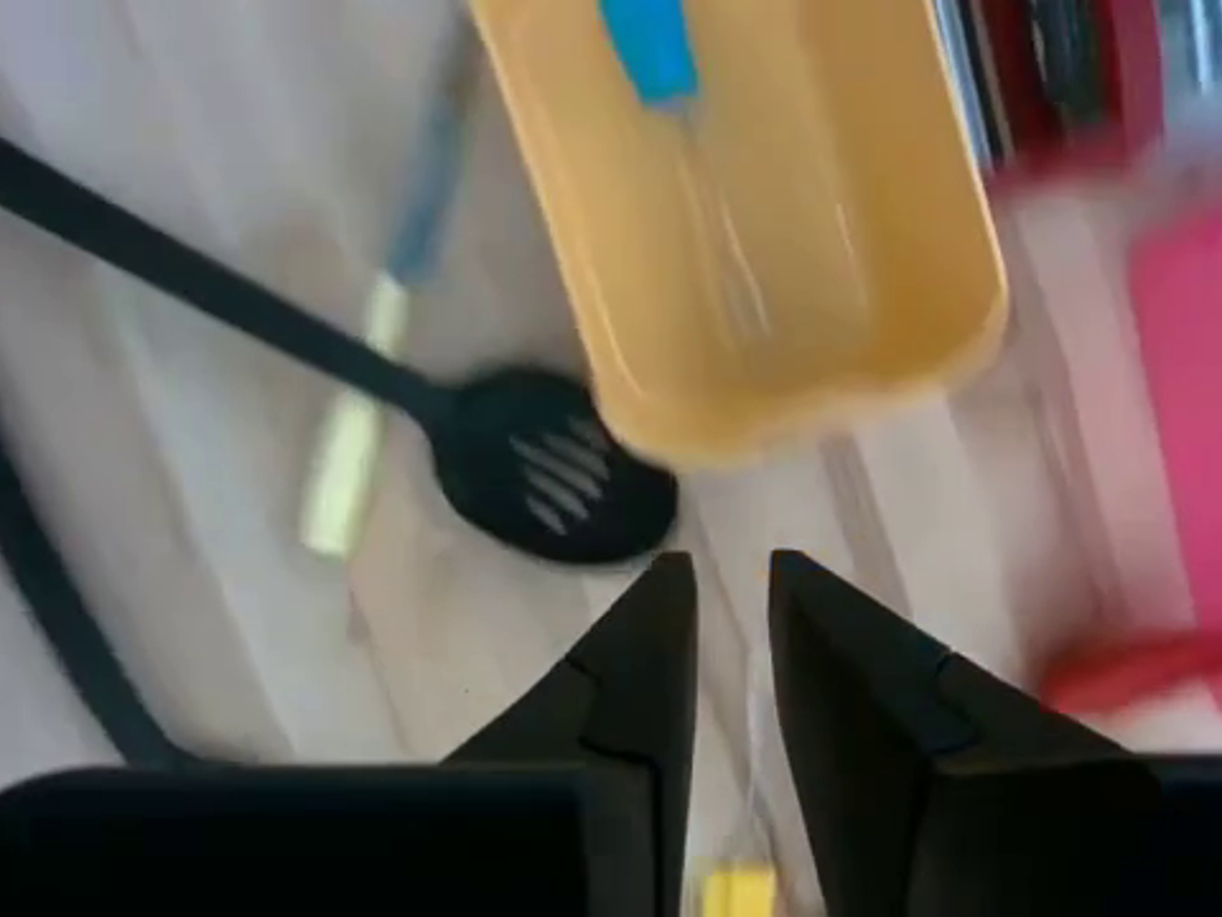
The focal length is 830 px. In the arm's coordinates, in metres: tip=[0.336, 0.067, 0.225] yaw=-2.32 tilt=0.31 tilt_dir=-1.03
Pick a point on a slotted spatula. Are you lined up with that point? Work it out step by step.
Slotted spatula: pixel (540, 485)
Going straight down, the gripper lands at: (645, 464)
Offset right in the picture ≈ -0.041 m
Offset up in the picture ≈ -0.008 m
Picture right, in the arm's axes = (cos(yaw), sin(yaw)) = (cos(-2.32), sin(-2.32)) = (-0.681, -0.732)
Picture up, in the arm's axes = (-sin(yaw), cos(yaw)) = (0.732, -0.681)
Move = offset right · picture right + offset up · picture up = -0.041 · (-0.681, -0.732) + (-0.008) · (0.732, -0.681) = (0.022, 0.035) m
Goal = tip + move = (0.336, 0.067) + (0.022, 0.035) = (0.358, 0.102) m
Distance to move = √(0.022² + 0.035²) = 0.041 m
Lined up (within 0.02 m)? 0.041 ≥ 0.02, so no
